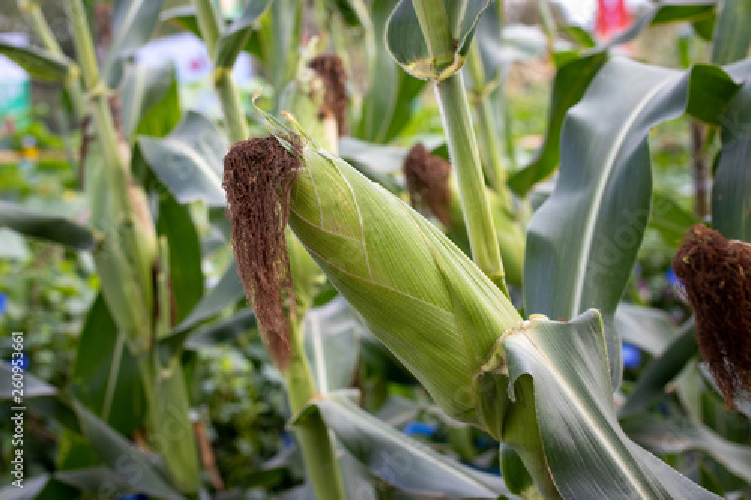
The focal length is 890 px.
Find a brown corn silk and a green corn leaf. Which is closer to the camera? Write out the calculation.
Brown corn silk: pixel (265, 231), depth ≈ 51.7 cm
Green corn leaf: pixel (609, 188), depth ≈ 66.8 cm
Compare the depths: 51.7 < 66.8
Answer: brown corn silk
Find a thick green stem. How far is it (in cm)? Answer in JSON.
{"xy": [470, 177], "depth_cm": 56.5}
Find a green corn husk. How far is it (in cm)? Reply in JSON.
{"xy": [400, 278], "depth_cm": 51.8}
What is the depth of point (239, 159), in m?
0.513
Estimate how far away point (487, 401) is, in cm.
54.8
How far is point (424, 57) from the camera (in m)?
0.554
